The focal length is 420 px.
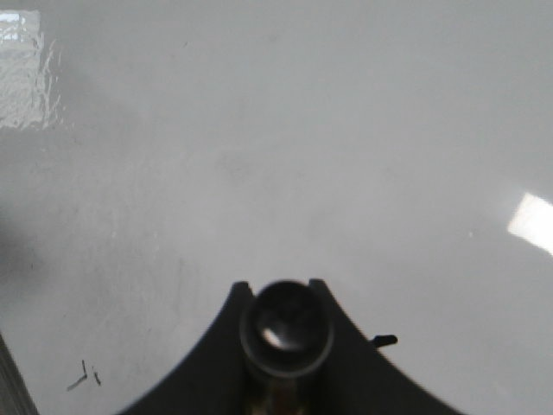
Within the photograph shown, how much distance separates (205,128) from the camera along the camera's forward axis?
0.26 m

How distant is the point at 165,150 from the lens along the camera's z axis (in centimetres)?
26.2

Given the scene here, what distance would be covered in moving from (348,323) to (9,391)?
0.23 meters

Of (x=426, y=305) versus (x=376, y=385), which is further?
(x=426, y=305)

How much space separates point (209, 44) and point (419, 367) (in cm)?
23.1

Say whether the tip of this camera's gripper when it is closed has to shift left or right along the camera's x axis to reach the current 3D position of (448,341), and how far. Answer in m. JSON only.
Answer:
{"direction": "right", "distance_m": 0.067}

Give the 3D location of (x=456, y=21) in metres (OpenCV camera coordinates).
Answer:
(0.093, -0.093, 0.225)

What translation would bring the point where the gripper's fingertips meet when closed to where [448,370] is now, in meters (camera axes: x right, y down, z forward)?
(0.066, 0.036, 0.050)

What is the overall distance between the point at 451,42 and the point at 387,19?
4.0 cm

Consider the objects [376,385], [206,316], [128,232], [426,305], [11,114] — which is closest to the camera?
[376,385]

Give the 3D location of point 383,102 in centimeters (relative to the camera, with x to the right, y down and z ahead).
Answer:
(5.4, -5.0, 22.2)

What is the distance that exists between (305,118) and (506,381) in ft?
0.50

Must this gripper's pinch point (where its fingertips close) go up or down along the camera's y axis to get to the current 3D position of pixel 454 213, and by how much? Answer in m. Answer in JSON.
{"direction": "up", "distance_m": 0.025}

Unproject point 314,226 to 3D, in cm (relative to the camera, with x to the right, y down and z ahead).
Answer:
(1.7, 1.4, 20.9)

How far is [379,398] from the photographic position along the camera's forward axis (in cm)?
6.5

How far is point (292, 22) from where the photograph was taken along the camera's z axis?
26.6 cm

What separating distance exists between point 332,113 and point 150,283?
13.4 centimetres

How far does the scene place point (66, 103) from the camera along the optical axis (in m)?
0.32

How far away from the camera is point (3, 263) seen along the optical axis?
0.891 feet

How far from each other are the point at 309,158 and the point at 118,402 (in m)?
0.15

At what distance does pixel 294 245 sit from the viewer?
0.684 ft

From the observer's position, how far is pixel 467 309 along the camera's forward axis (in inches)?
6.80

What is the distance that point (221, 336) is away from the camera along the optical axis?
0.276ft

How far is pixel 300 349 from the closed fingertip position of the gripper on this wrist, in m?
0.04

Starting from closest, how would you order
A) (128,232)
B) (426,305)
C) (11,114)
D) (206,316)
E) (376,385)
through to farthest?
(376,385) → (426,305) → (206,316) → (128,232) → (11,114)

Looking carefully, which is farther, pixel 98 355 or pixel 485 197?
pixel 98 355

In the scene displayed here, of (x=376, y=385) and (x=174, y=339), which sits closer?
(x=376, y=385)
